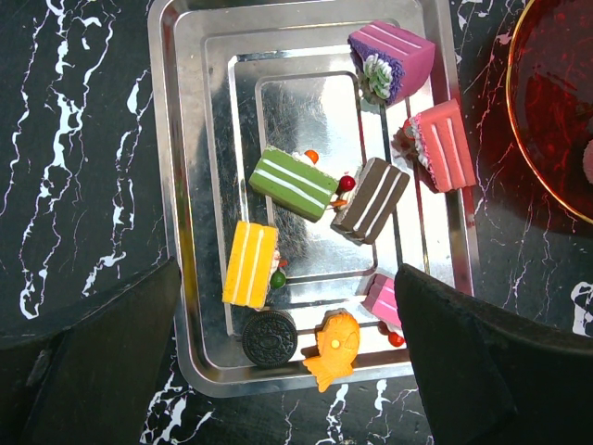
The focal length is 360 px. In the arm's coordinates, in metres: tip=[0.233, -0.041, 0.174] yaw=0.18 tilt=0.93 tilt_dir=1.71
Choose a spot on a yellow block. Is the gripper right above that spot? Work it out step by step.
Yellow block: pixel (254, 241)
Where the gripper would land: (280, 258)
Offset right in the picture ≈ -0.020 m
Offset up in the picture ≈ 0.013 m
Picture right, in the arm's axes = (cos(yaw), sin(yaw)) = (cos(0.18), sin(0.18)) = (0.984, 0.179)
Picture up, in the arm's axes = (-sin(yaw), cos(yaw)) = (-0.179, 0.984)
Move = offset right × picture right + offset up × picture up = -0.020 × (0.984, 0.179) + 0.013 × (-0.179, 0.984) = (-0.022, 0.009) m
New position = tip + move = (0.233, -0.041) + (-0.022, 0.009) = (0.211, -0.032) m
Distance to move = √((-0.022)² + 0.009²) = 0.024 m
Lined up (within 0.02 m)? 0.024 ≥ 0.02, so no
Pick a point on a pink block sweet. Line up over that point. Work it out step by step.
Pink block sweet: pixel (394, 57)
Where the gripper would land: (280, 258)
Offset right in the picture ≈ 0.084 m
Offset up in the picture ≈ 0.151 m
Picture right, in the arm's axes = (cos(yaw), sin(yaw)) = (cos(0.18), sin(0.18)) = (0.984, 0.179)
Picture up, in the arm's axes = (-sin(yaw), cos(yaw)) = (-0.179, 0.984)
Move = offset right × picture right + offset up × picture up = 0.084 × (0.984, 0.179) + 0.151 × (-0.179, 0.984) = (0.056, 0.164) m
New position = tip + move = (0.233, -0.041) + (0.056, 0.164) = (0.289, 0.123) m
Distance to move = √(0.056² + 0.164²) = 0.173 m
Lined up already (within 0.02 m)? 0.173 ≥ 0.02, so no
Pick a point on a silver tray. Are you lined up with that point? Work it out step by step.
Silver tray: pixel (250, 76)
Where the gripper would land: (280, 258)
Offset right in the picture ≈ -0.026 m
Offset up in the picture ≈ 0.156 m
Picture right, in the arm's axes = (cos(yaw), sin(yaw)) = (cos(0.18), sin(0.18)) = (0.984, 0.179)
Picture up, in the arm's axes = (-sin(yaw), cos(yaw)) = (-0.179, 0.984)
Move = offset right × picture right + offset up × picture up = -0.026 × (0.984, 0.179) + 0.156 × (-0.179, 0.984) = (-0.054, 0.149) m
New position = tip + move = (0.233, -0.041) + (-0.054, 0.149) = (0.179, 0.108) m
Distance to move = √((-0.054)² + 0.149²) = 0.158 m
Lined up (within 0.02 m)? 0.158 ≥ 0.02, so no
